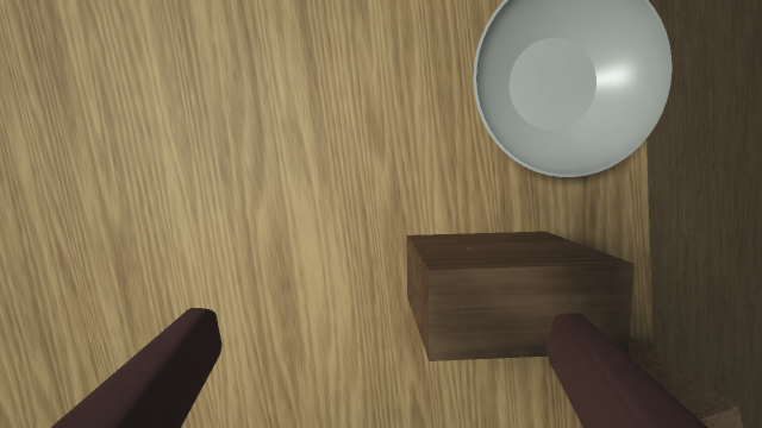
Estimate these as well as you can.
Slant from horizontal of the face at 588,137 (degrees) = 33
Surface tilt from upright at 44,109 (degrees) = 90
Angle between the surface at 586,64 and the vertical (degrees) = 89
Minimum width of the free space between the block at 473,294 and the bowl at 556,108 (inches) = 2.1
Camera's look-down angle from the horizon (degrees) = 82
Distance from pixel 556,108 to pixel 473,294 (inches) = 8.1
